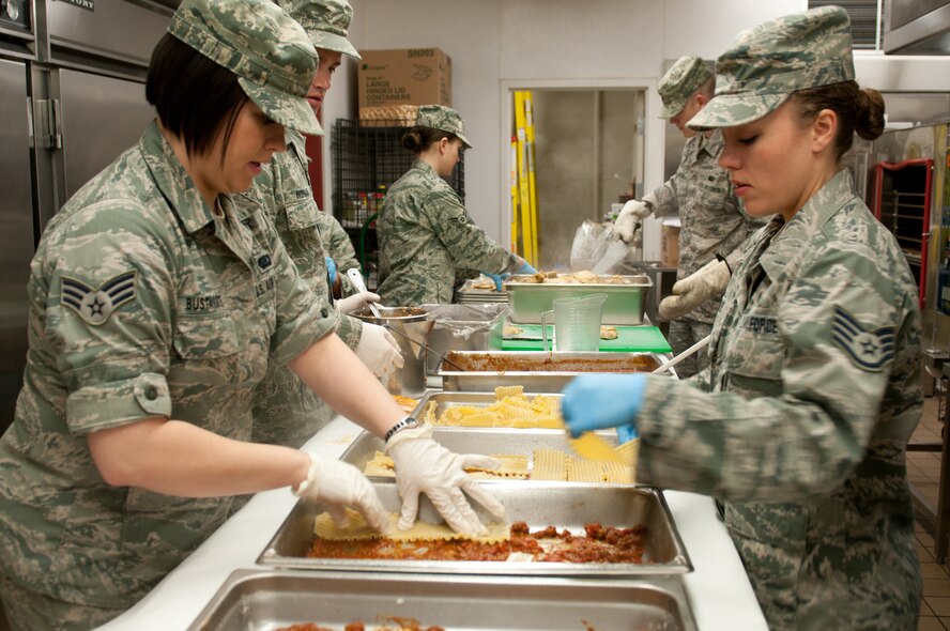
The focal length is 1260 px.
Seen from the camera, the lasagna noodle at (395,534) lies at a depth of 5 ft.
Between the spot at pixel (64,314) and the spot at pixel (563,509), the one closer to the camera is the spot at pixel (64,314).
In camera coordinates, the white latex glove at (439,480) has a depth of 5 ft.
